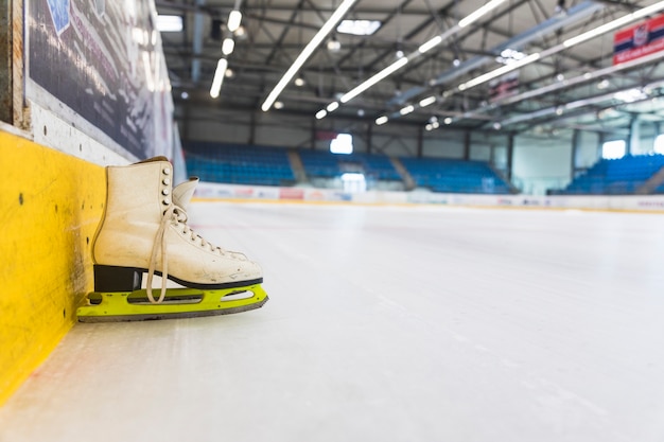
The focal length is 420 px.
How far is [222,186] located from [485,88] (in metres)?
12.3

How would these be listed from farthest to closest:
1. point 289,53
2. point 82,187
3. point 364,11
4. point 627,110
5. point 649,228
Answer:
point 627,110
point 289,53
point 364,11
point 649,228
point 82,187

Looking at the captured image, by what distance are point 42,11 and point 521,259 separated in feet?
7.50

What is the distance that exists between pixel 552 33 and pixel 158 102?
1256 centimetres

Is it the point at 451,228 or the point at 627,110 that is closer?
the point at 451,228

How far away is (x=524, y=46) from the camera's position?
11.8 meters

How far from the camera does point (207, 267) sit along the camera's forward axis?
107 centimetres

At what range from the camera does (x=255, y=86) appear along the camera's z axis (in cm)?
2023

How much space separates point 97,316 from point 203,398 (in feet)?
1.66

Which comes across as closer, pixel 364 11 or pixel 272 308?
pixel 272 308

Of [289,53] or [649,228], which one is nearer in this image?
[649,228]

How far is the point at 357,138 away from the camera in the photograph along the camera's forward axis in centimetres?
2486

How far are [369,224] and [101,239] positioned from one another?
4118 mm

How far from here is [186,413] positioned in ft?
2.02

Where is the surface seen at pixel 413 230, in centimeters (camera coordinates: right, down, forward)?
(83, 10, 427)

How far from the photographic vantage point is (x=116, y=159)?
6.30ft

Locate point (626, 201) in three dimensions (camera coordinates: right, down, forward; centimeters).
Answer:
(1069, -69, 1522)

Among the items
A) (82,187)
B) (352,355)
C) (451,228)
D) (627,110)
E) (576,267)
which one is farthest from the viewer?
(627,110)

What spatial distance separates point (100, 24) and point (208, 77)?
18.2m

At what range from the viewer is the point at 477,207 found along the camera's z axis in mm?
16625

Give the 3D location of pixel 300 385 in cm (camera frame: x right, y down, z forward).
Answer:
(-5, 28, 71)

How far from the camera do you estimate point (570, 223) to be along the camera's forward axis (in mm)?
6781

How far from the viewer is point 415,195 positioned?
56.0 ft
